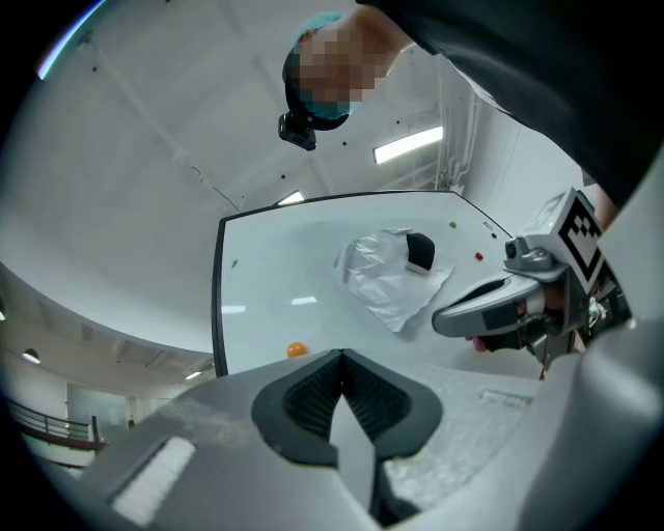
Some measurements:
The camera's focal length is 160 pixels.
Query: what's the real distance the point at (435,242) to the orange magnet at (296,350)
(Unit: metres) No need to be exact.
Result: 0.5
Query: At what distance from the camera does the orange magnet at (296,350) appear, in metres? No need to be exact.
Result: 0.2
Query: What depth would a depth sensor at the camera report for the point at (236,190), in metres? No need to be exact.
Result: 2.0
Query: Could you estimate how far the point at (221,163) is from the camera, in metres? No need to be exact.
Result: 1.7
